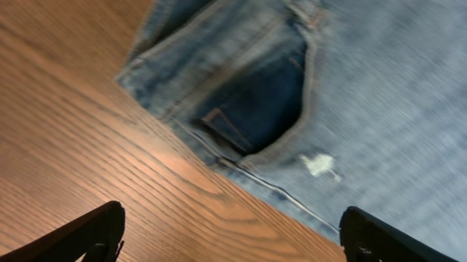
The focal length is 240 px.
The estimated depth of the jeans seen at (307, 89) from the camera is 0.156 m.
For the TCP to aim directly at the jeans, the required in-plane correction is 0.049 m to the right and 0.028 m up.
